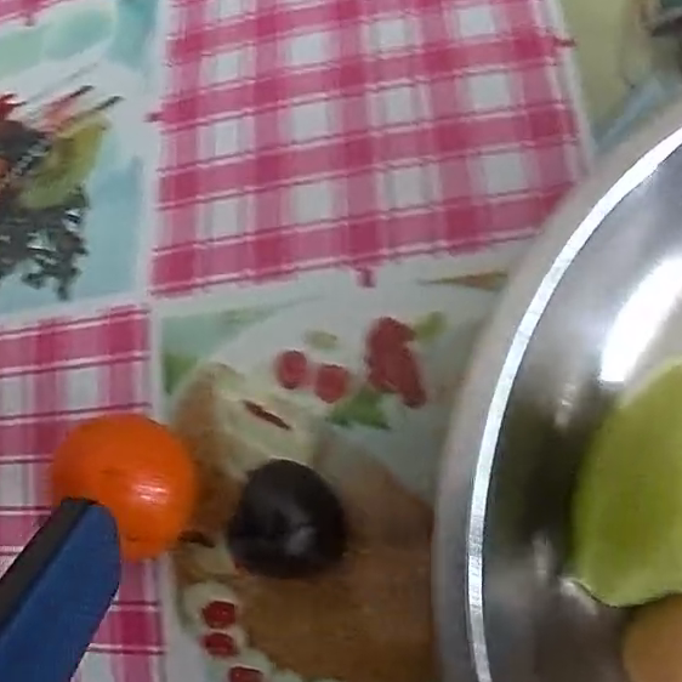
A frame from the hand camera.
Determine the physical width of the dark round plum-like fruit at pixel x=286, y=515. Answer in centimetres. 2.7
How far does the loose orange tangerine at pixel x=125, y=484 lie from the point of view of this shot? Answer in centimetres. 15.1
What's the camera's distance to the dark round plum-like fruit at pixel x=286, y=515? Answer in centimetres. 15.6
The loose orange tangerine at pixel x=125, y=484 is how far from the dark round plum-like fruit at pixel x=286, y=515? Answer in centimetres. 3.7
